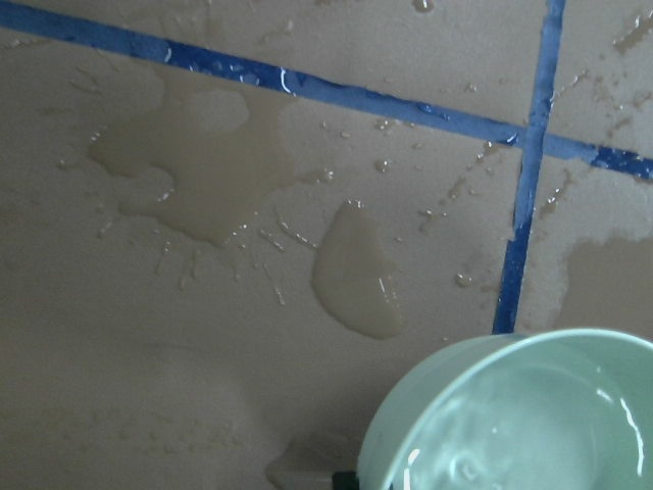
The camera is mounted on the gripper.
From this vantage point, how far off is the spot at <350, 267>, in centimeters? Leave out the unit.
19.7
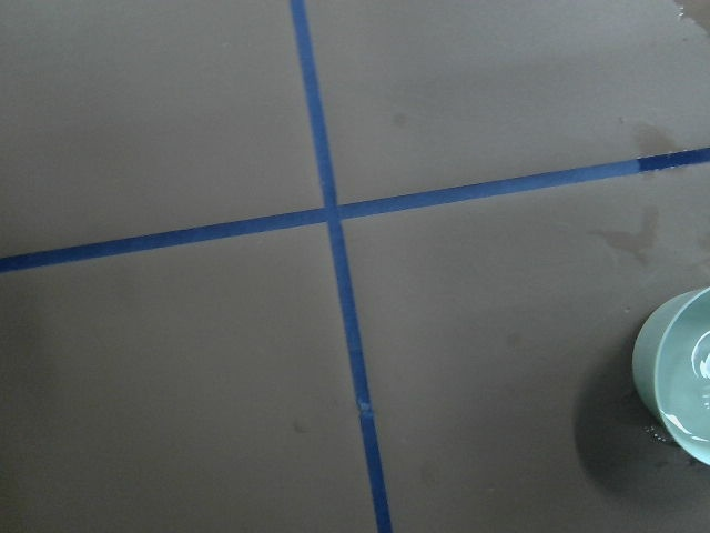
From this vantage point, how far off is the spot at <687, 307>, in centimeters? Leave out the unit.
34.1
